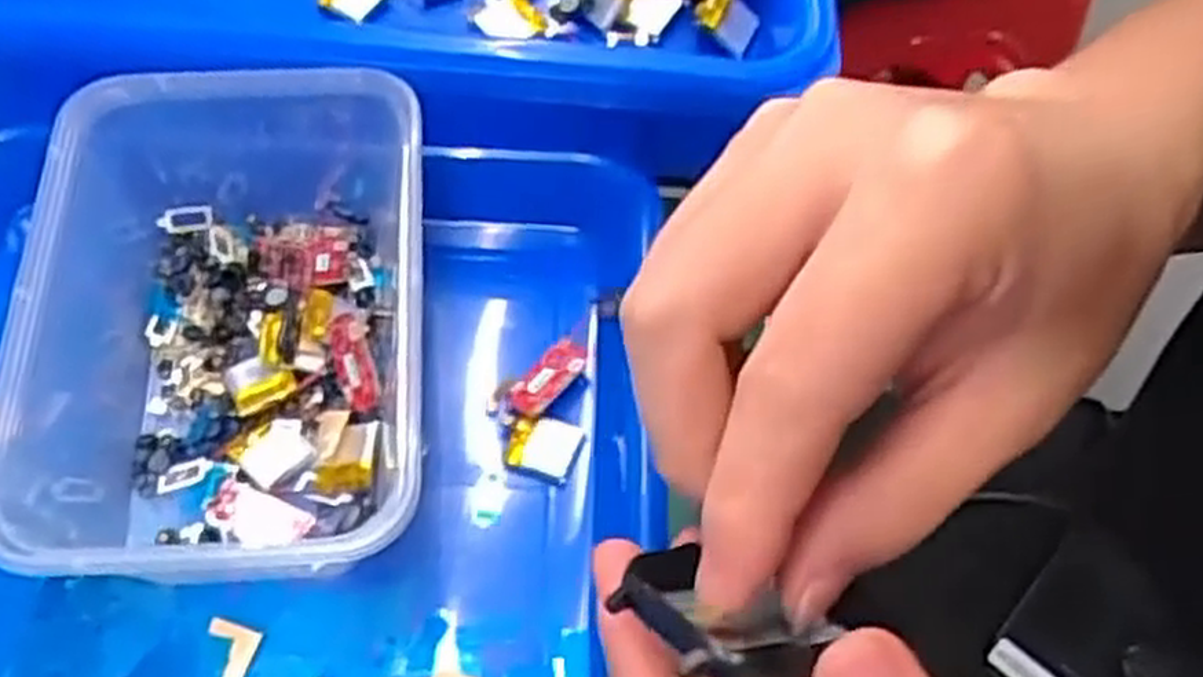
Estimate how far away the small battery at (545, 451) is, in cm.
33.6
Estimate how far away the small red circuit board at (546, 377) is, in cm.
34.6
